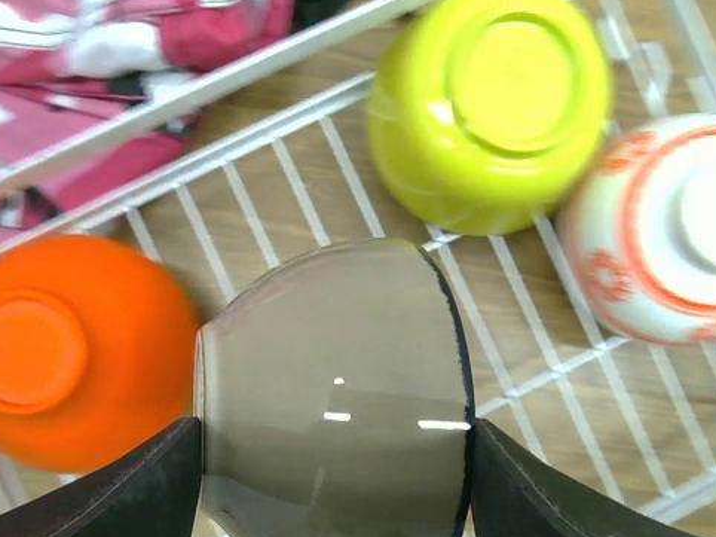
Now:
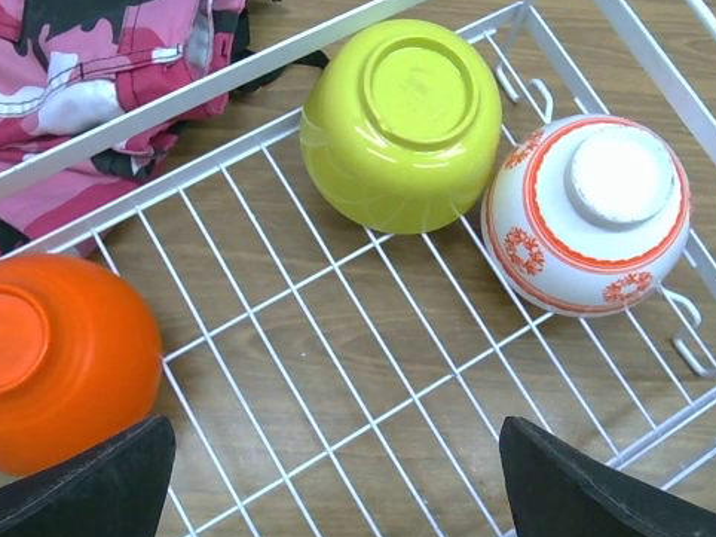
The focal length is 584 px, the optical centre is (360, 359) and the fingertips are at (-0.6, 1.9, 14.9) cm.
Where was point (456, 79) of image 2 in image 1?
[563, 68]
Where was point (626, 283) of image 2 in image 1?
[715, 326]
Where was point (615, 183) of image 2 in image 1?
out of view
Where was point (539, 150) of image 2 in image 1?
[646, 162]
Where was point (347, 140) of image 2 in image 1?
[422, 128]
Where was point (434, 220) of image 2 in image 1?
[509, 225]
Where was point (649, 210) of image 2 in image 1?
out of view
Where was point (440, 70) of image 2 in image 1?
[545, 55]
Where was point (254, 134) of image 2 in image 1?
[315, 104]
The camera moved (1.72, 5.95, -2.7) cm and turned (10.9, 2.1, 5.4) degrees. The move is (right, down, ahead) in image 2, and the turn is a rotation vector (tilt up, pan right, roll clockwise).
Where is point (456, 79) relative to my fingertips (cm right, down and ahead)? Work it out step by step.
In image 1: (563, 68)
Lens distortion: small
With the camera's turn undone = (563, 68) rotated by (-10.9, -2.1, -5.4) degrees = (505, 183)
Disparity in y = 183 - 79 = 104 px
Pixels from centre = 183 - 359 = -176 px
Depth = (focal length * move down - pixels from centre * move ahead) / disparity = (584 * 5.95 - (-176) * (-2.7)) / 104 = (3474.8 - 475.2) / 104 = 2999.6 / 104 = 28.8 cm
Right of the camera = (x - centre x) * depth / focal length = (456 - 360) * 28.8 / 584 = 4.7 cm
Down from the camera = (y - centre y) * depth / focal length = (79 - 359) * 28.8 / 584 = -13.8 cm
Offset = (right, down, depth) - fingertips = (4.7, -13.8, 28.8) - (-0.6, 1.9, 14.9) = (5.3, -15.7, 13.9) cm
Between the fingers? no
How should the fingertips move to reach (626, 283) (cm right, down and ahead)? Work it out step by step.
In image 1: (715, 326)
Lens distortion: small
With the camera's turn undone = (715, 326) rotated by (-10.9, -2.1, -5.4) degrees = (688, 405)
Disparity in y = 405 - 283 = 122 px
Pixels from centre = 405 - 359 = 46 px
Depth = (focal length * move down - pixels from centre * move ahead) / disparity = (584 * 5.95 - 46 * (-2.7)) / 122 = (3474.8 - (-124.2)) / 122 = 3599 / 122 = 29.5 cm
Right of the camera = (x - centre x) * depth / focal length = (626 - 360) * 29.5 / 584 = 13.4 cm
Down from the camera = (y - centre y) * depth / focal length = (283 - 359) * 29.5 / 584 = -3.8 cm
Offset = (right, down, depth) - fingertips = (13.4, -3.8, 29.5) - (-0.6, 1.9, 14.9) = (14.0, -5.7, 14.6) cm
Between the fingers? no
